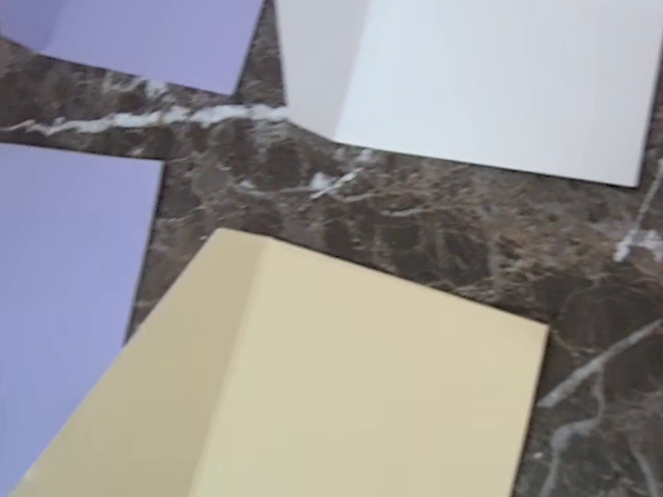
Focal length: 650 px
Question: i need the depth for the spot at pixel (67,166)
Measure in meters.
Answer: Roughly 0.314 m.

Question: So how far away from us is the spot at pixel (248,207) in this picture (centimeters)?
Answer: Around 26.0 cm.

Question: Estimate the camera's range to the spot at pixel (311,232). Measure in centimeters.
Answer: 24.3 cm.

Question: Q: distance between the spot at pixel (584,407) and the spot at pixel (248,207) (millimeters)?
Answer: Approximately 141 mm.

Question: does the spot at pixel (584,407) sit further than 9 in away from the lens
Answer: No.

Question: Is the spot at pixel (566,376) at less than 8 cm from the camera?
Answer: No.

